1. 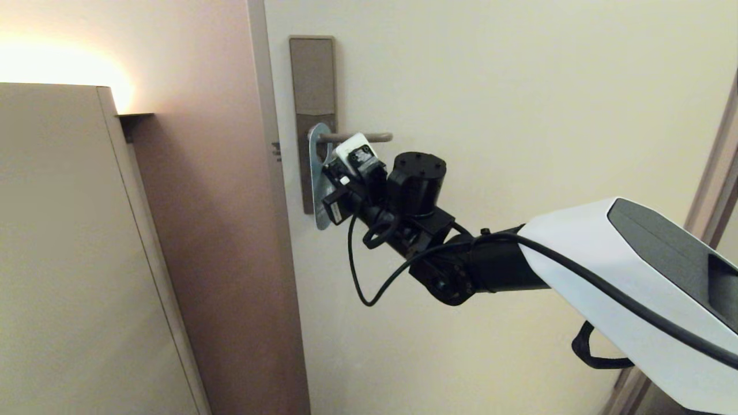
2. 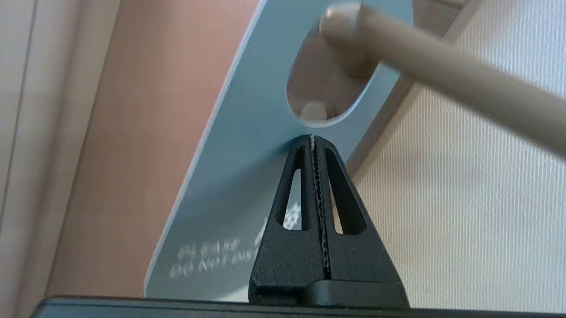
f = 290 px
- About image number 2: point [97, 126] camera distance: 0.443m
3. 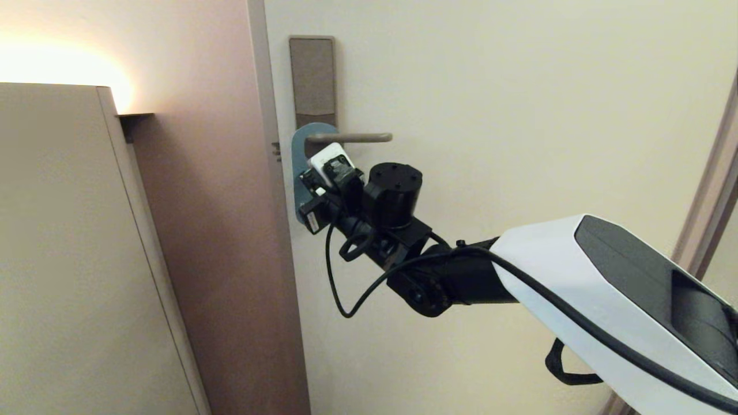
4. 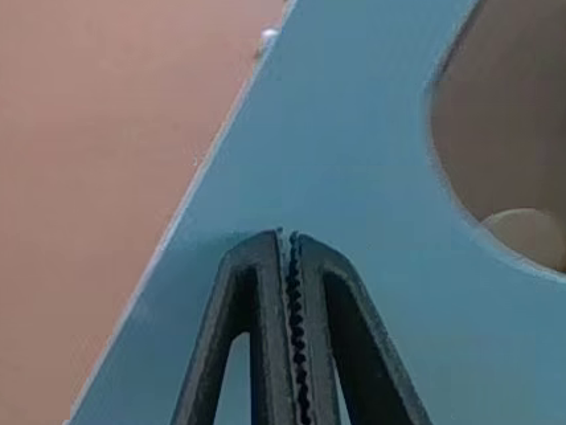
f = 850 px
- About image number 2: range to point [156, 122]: 0.358m
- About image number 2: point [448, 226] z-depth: 0.146m
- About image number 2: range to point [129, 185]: 0.409m
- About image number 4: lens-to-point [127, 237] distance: 0.297m
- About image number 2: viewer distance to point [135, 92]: 0.376m
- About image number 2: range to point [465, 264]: 0.143m
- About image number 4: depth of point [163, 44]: 0.291m
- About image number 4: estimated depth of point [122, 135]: 0.299m
